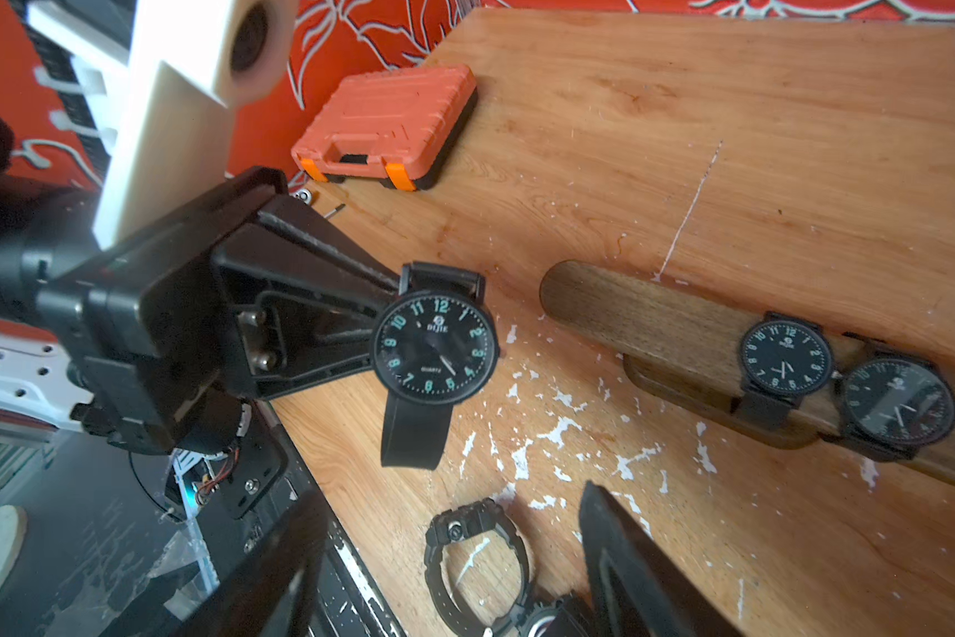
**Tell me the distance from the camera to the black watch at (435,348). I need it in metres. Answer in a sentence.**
I'd estimate 0.107 meters.

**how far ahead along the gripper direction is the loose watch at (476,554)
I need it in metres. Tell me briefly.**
Close to 0.115 meters.

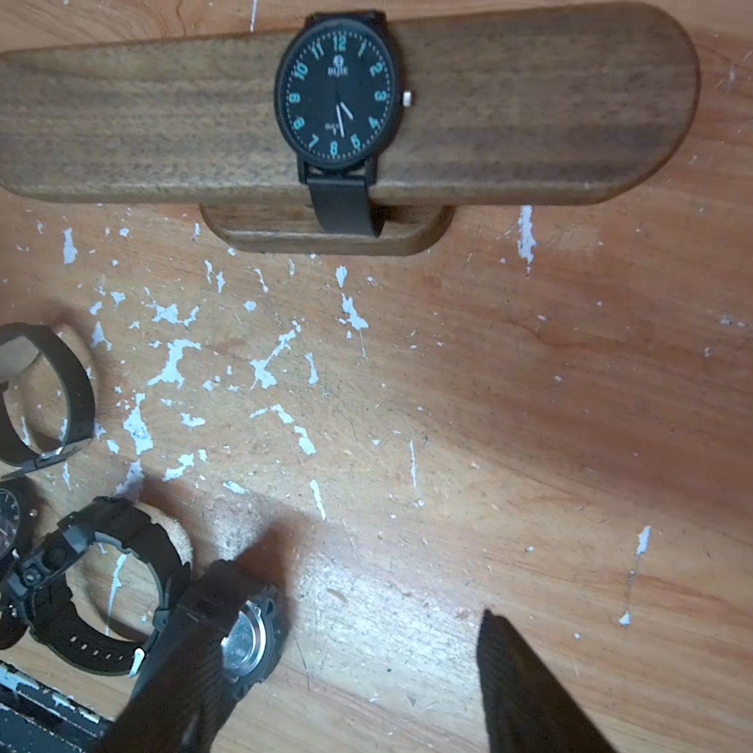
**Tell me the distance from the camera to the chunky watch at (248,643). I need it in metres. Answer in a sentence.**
I'd estimate 0.205 meters.

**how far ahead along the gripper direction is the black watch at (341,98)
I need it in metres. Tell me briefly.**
Close to 0.095 meters.

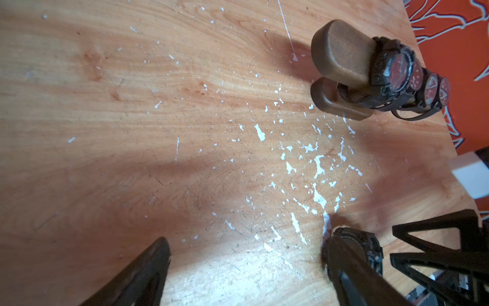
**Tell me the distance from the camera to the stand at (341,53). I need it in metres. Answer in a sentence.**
I'd estimate 0.170 meters.

